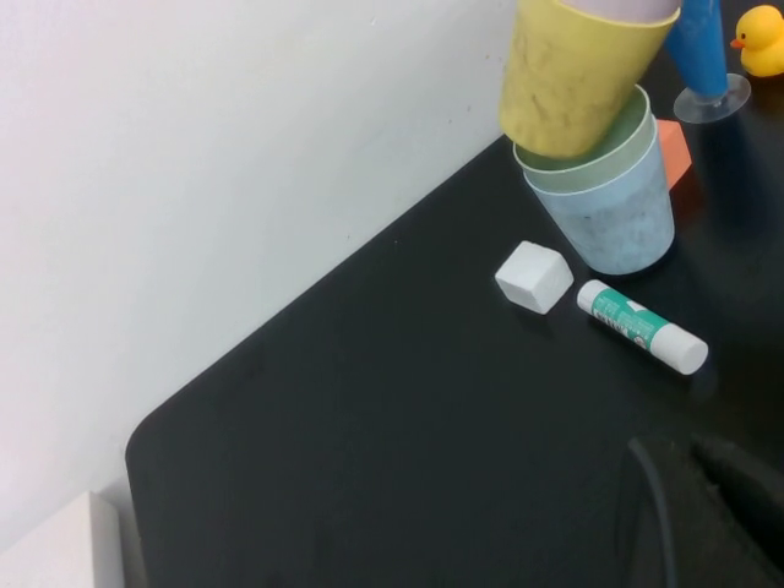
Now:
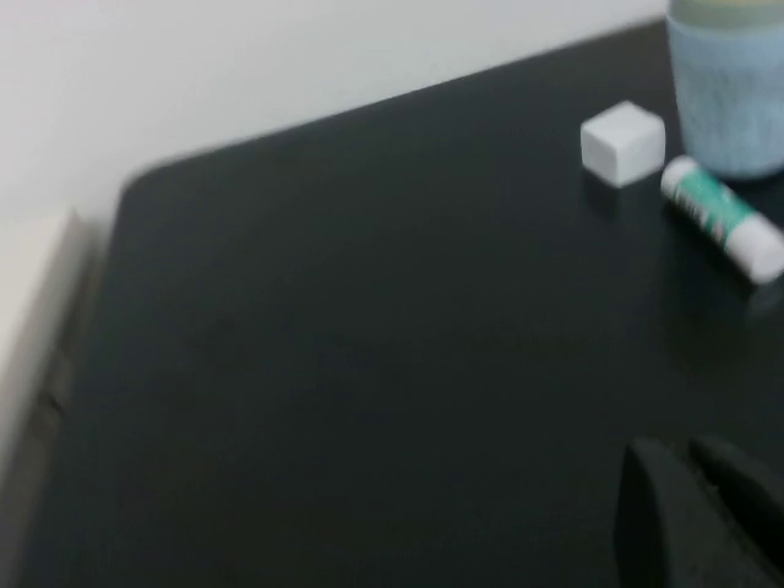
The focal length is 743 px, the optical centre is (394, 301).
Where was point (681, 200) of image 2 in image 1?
[600, 317]
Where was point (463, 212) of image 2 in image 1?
[427, 383]
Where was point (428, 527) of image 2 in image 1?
out of view
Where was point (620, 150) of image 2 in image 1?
[534, 289]
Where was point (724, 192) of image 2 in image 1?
[632, 305]
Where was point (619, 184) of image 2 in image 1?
[543, 311]
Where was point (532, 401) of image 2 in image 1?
[550, 563]
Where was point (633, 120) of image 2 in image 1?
[535, 260]
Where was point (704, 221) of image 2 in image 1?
[626, 332]
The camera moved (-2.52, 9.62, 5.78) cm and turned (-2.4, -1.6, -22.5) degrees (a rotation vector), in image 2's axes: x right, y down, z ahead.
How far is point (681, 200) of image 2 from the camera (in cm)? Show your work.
In image 1: (600, 317)
Lens distortion: small
With the camera's turn undone = (600, 317) rotated by (2.4, 1.6, 22.5) degrees = (606, 369)
Parallax in y = 369 - 200 = 169 px
Pixels from centre = 369 - 301 = 68 px
Depth = (focal length * move down - pixels from centre * move ahead) / parallax = (743 * 9.62 - 68 * 5.78) / 169 = (7147.66 - 393.04) / 169 = 6754.62 / 169 = 40.0 cm
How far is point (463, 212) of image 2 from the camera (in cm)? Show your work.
In image 1: (427, 383)
Lens distortion: small
With the camera's turn undone = (427, 383) rotated by (2.4, 1.6, 22.5) degrees = (419, 363)
Parallax in y = 363 - 212 = 151 px
Pixels from centre = 363 - 301 = 62 px
Depth = (focal length * move down - pixels from centre * move ahead) / parallax = (743 * 9.62 - 62 * 5.78) / 151 = (7147.66 - 358.36) / 151 = 6789.3 / 151 = 45.0 cm
